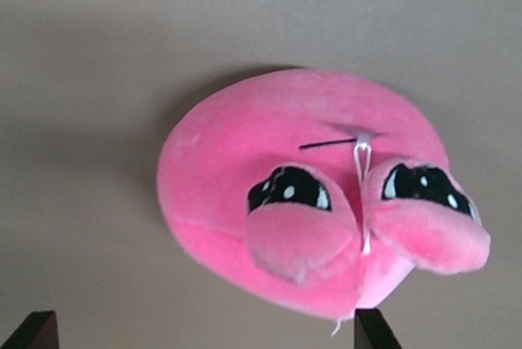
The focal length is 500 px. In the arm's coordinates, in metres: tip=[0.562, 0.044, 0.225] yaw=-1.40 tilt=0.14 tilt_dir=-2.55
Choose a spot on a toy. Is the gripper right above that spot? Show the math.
Toy: at (250, 171)
Spot straight below the gripper: (205, 192)
Gap right in the image ≈ 0.023 m
Gap up in the image ≈ 0.015 m
Image right, in the arm's axes = (cos(yaw), sin(yaw)) = (cos(-1.40), sin(-1.40)) = (0.170, -0.985)
Image up, in the arm's axes = (-sin(yaw), cos(yaw)) = (0.985, 0.170)
Move = gap right · image right + gap up · image up = 0.023 · (0.170, -0.985) + 0.015 · (0.985, 0.170) = (0.019, -0.020) m
New position = tip + move = (0.562, 0.044) + (0.019, -0.020) = (0.581, 0.024) m
Length of the move = √(0.019² + (-0.020)²) = 0.028 m
Lined up (within 0.02 m)? 0.028 ≥ 0.02, so no
